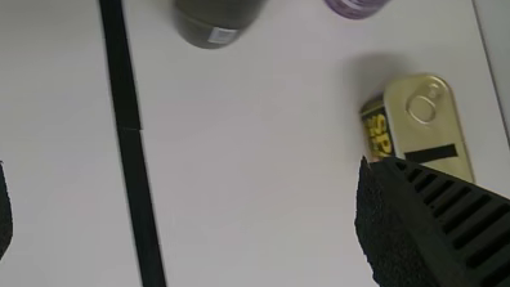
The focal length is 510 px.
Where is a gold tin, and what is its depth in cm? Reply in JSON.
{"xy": [412, 122], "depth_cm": 37.0}
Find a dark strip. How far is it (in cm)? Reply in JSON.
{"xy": [438, 153], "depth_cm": 36.9}
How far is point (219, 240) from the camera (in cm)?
37.9
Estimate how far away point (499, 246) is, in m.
0.082
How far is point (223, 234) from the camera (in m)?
0.380
